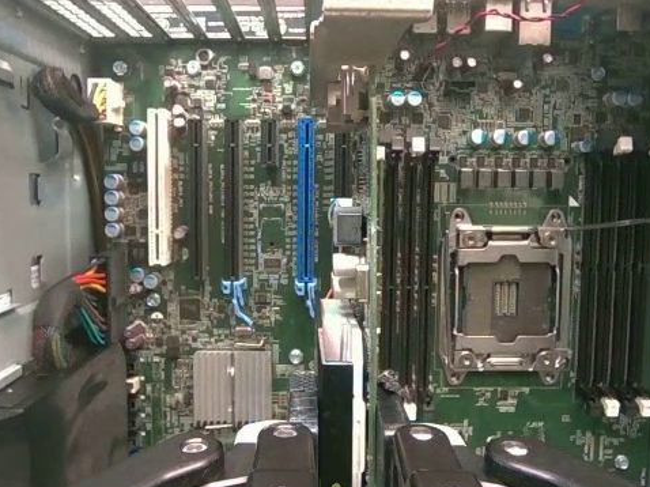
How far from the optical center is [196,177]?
0.985ft

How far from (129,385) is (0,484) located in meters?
0.12

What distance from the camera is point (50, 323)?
0.24m

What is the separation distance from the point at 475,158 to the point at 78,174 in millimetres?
221

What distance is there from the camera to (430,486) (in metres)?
0.09

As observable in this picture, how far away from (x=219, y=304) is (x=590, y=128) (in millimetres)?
235

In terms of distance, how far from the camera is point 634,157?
0.30m

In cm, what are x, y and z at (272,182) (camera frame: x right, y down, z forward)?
(-3.0, -3.5, 30.4)

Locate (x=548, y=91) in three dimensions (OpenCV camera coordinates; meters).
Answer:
(0.127, -0.086, 0.301)

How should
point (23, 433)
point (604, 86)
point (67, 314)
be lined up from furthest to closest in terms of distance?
point (604, 86) > point (67, 314) > point (23, 433)

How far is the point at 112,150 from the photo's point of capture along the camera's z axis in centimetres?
29.9

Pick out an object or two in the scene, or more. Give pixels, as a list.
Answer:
- gpu [336,415]

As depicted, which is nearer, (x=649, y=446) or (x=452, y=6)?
(x=452, y=6)

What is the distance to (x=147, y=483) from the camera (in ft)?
0.29

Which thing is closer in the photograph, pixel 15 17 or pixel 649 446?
pixel 15 17

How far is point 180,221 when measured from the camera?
0.996ft

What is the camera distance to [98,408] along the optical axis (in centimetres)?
25.5

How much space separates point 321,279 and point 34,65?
0.589 ft
